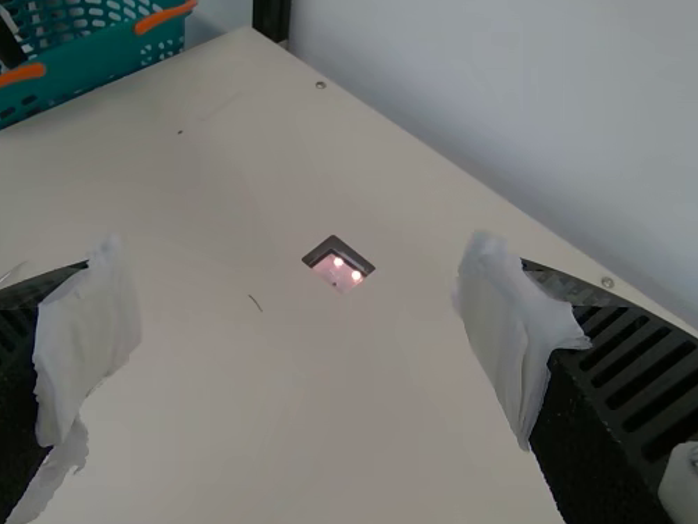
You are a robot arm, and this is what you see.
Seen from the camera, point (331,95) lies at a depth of 74.0 centimetres.
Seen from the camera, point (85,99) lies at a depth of 66.9 centimetres.
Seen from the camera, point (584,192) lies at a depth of 64.4 centimetres.
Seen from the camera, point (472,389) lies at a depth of 51.0 centimetres.
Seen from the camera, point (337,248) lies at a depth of 58.6 centimetres.
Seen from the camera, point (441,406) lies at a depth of 49.6 centimetres.
